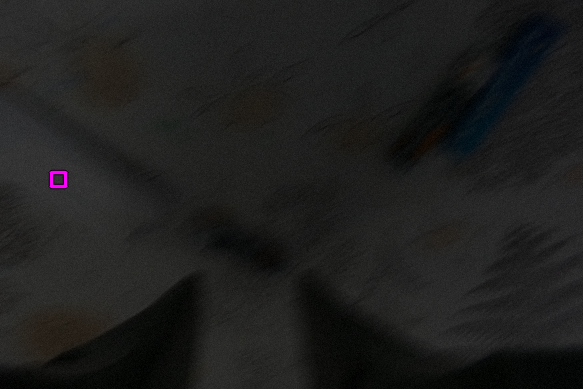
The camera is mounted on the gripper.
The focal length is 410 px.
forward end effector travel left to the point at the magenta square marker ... 0.01 m
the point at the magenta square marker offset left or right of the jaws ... Left by 0.06 m
